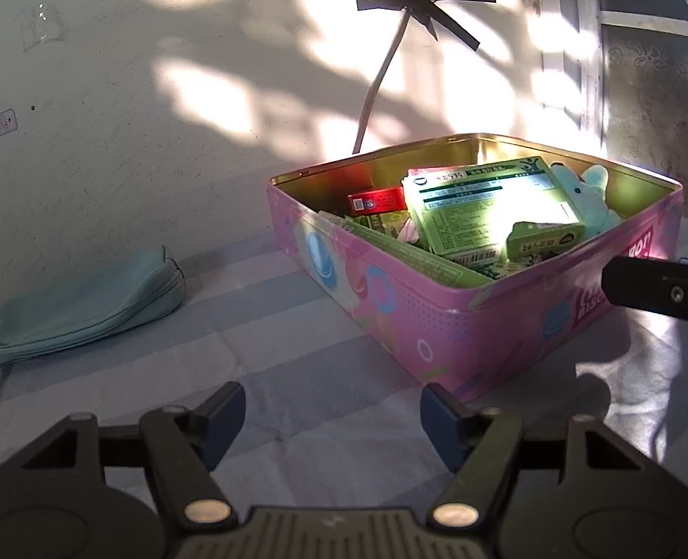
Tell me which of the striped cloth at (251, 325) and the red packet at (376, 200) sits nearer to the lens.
That would be the striped cloth.
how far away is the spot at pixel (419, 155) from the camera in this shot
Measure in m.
Somewhere near 0.499 meters.
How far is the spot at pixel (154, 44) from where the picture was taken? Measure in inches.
The depth is 13.7 inches.
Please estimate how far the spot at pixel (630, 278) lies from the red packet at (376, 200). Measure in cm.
Roughly 32.1 centimeters in a straight line.
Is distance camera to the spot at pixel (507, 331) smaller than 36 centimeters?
Yes.
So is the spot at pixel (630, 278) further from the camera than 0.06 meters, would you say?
Yes.
